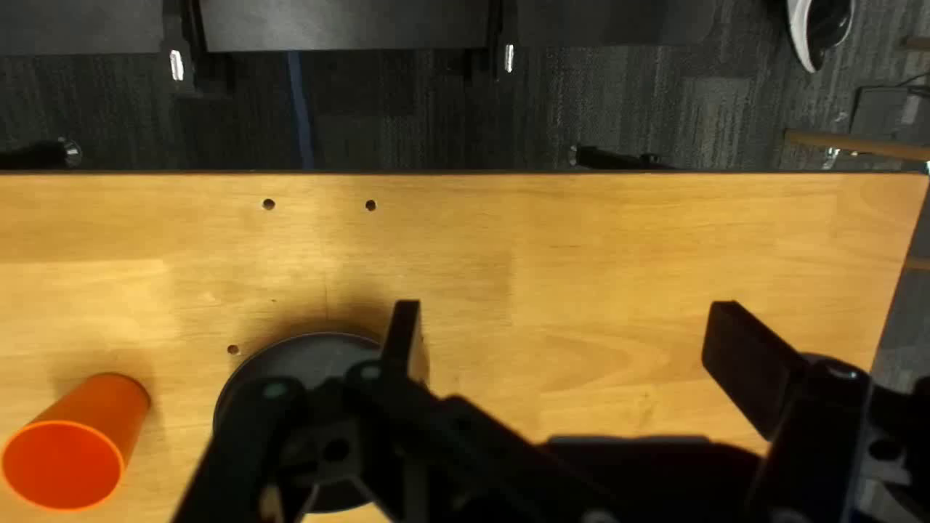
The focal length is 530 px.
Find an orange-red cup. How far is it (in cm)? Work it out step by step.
Location: (69, 451)
Edges: (52, 405), (115, 488)
Size in pixels = √((115 - 52)² + (488 - 405)²) = 104 px
Physical size ≈ 7.8 cm
Depth = focal length · physical size / size in pixels = 530 · 7.8 / 104 = 39.8 cm
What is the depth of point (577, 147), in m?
1.255
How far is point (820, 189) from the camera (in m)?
0.516
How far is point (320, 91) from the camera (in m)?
1.125
